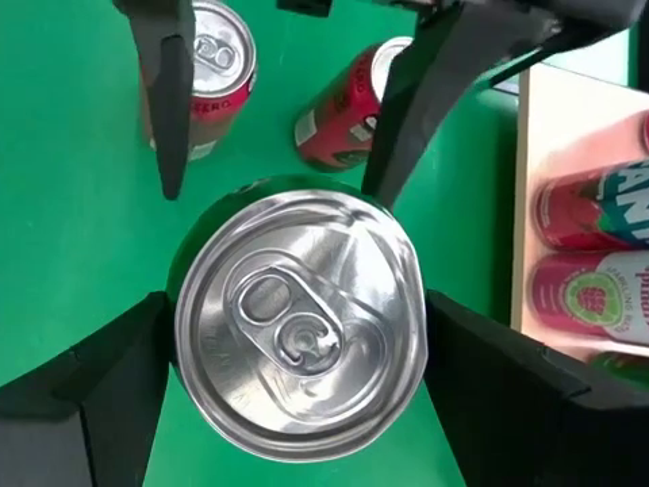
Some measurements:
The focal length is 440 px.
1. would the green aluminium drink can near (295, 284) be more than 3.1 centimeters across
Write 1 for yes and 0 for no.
1
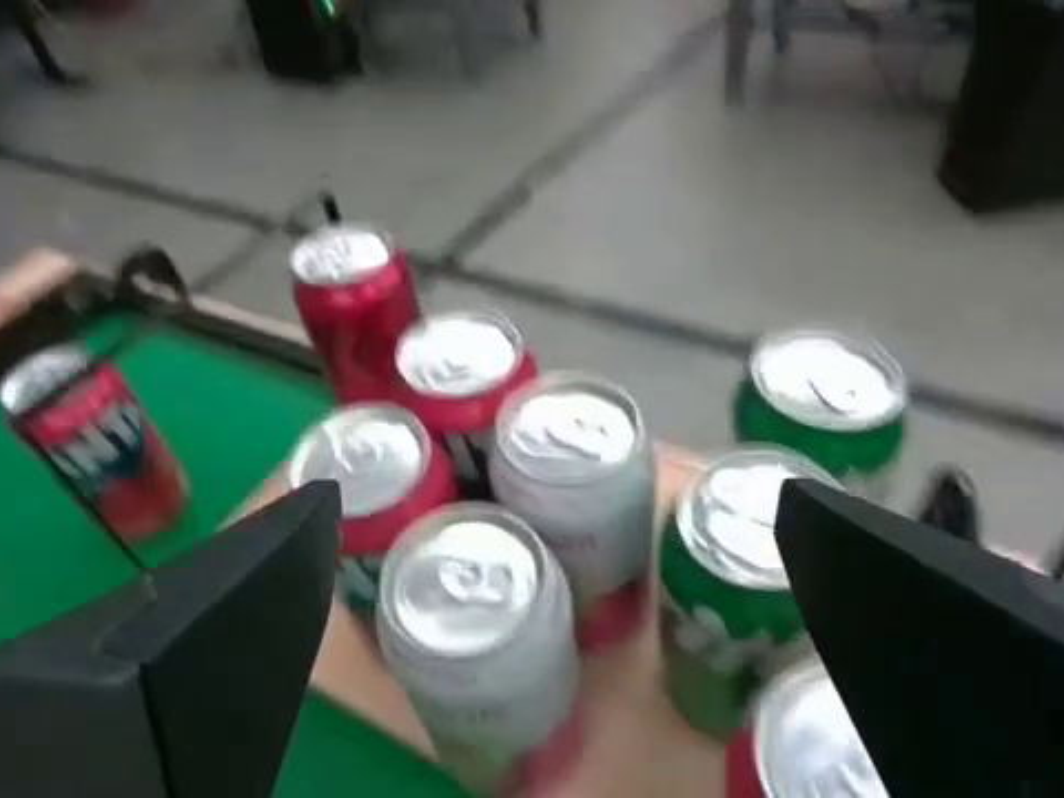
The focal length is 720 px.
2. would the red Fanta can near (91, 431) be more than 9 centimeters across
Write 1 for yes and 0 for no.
0
